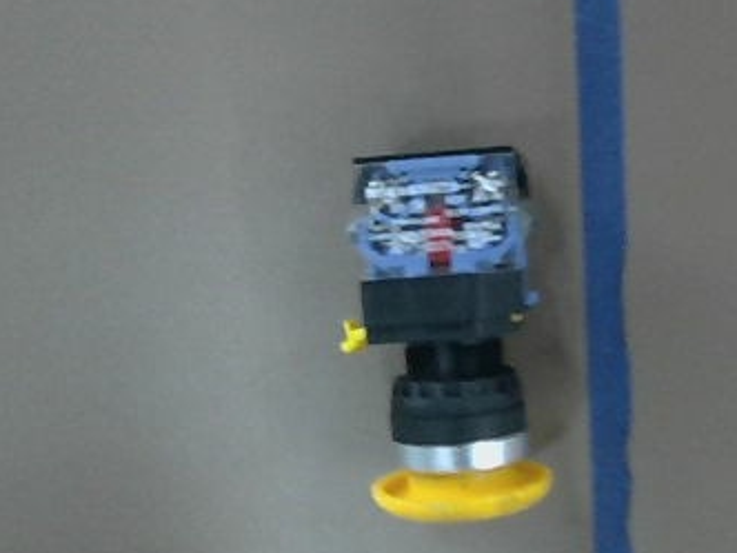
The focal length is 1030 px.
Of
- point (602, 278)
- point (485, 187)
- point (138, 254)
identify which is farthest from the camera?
point (138, 254)

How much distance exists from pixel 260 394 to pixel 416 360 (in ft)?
0.157

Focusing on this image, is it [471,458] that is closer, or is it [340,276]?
[471,458]

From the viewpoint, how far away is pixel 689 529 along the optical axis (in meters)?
0.228

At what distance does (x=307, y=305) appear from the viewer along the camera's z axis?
0.239 meters

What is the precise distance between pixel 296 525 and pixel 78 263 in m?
0.079

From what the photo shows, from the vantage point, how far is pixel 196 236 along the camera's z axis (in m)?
0.242

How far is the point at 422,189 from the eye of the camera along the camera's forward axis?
20.3cm

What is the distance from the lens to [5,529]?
26.2 centimetres

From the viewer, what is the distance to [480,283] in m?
0.203

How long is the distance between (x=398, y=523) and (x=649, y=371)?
2.71 inches

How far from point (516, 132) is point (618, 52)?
0.090ft

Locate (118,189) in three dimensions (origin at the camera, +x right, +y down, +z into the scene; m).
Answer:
(-0.056, -0.019, 0.244)

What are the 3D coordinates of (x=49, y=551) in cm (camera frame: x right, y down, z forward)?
(-7.7, 6.8, 26.0)

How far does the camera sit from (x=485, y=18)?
222 mm

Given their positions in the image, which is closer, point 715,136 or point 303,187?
point 715,136

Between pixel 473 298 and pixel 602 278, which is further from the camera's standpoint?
pixel 602 278

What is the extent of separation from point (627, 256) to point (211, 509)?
0.377 ft

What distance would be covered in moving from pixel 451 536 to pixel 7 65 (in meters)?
0.147

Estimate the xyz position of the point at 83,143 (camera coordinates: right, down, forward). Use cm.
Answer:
(-6.4, -3.0, 24.4)

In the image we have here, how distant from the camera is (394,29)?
22.6cm

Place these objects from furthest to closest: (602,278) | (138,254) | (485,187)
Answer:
1. (138,254)
2. (602,278)
3. (485,187)

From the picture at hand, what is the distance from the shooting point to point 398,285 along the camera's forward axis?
20.6 centimetres
